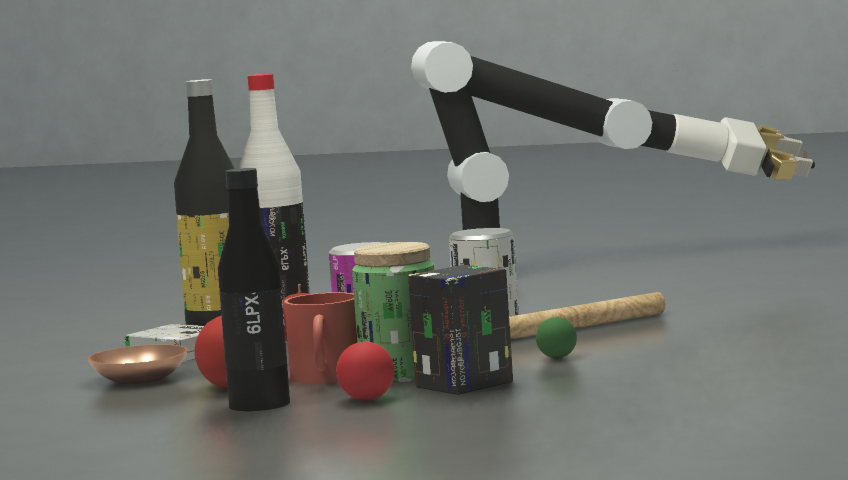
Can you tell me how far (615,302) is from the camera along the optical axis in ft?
7.769

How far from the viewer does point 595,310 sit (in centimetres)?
235.0

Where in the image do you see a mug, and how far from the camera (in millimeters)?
(318, 334), 2097 millimeters

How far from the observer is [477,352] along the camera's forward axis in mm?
2047

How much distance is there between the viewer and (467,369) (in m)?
2.040

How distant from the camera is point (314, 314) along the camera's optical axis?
2.130m

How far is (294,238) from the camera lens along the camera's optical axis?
243.7 cm

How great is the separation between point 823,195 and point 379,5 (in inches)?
62.85

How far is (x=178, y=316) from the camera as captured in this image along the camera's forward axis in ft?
8.622

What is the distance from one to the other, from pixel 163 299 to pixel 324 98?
6.830 ft

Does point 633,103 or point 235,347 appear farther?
point 633,103

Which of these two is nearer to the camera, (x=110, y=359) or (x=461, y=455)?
(x=461, y=455)

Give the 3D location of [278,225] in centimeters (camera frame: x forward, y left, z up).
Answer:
(242.5, 16.8, 1.7)

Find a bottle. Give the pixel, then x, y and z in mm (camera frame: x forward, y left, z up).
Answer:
(251, 303), at (2010, 165, -61)

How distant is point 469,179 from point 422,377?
669 millimetres

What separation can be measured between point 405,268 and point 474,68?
659 mm

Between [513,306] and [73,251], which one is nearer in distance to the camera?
[513,306]

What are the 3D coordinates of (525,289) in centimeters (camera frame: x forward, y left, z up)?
(265.5, -12.8, -6.3)

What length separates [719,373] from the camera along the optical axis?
80.81 inches
